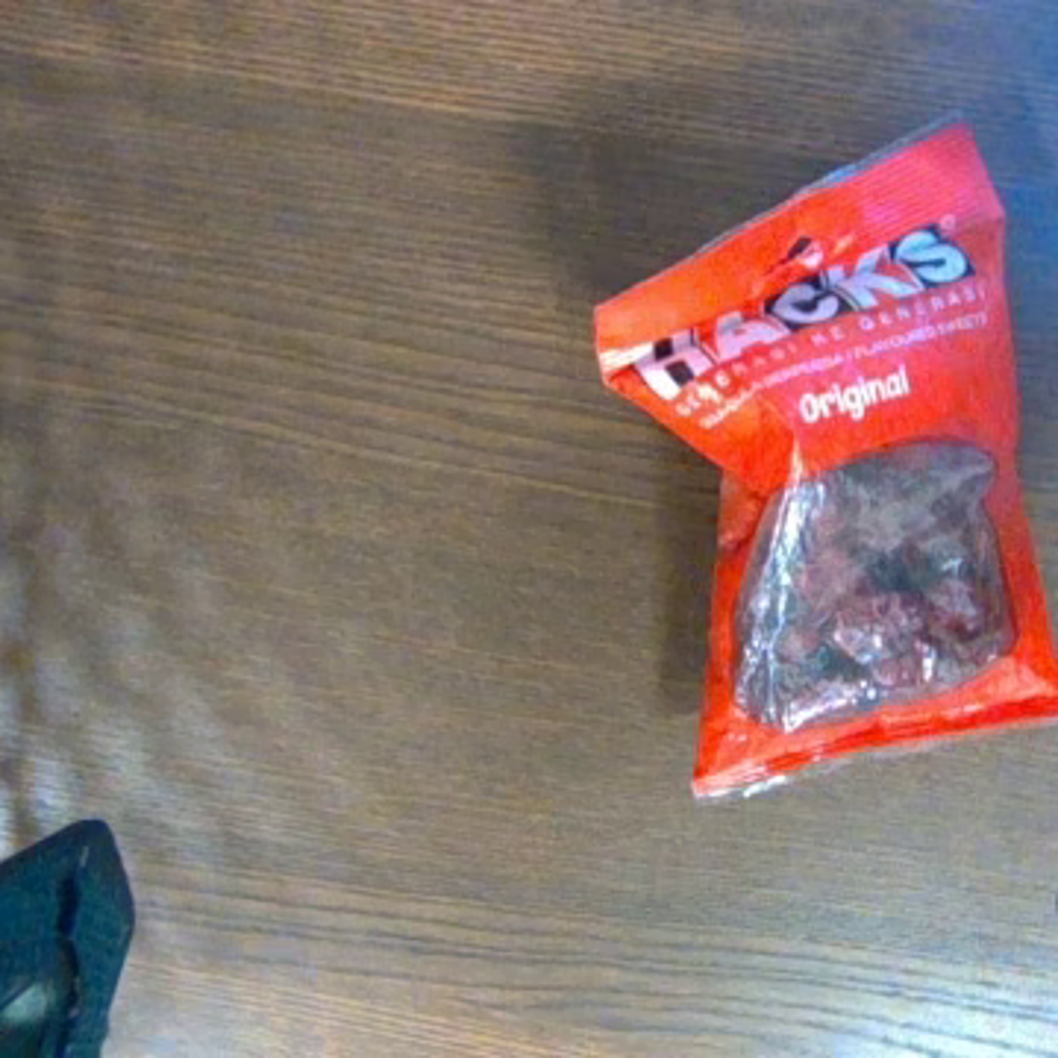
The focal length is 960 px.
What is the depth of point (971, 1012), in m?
0.296
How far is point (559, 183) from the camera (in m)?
0.275
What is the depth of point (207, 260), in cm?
28.4
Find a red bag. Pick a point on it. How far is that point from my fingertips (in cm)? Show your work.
Where the fingertips would meet: pixel (592, 869), depth ≈ 9.5 cm
Red bag: pixel (812, 348), depth ≈ 22.5 cm
Forward = object depth - fingertip depth = 22.5 - 9.5 = 13.0 cm
Right of the fingertips ≈ 5.1 cm
Down from the fingertips ≈ -7.7 cm
Distance = √(forward² + right² + down²) = √(13.0² + 5.1² + (-7.7)²) = 15.9 cm
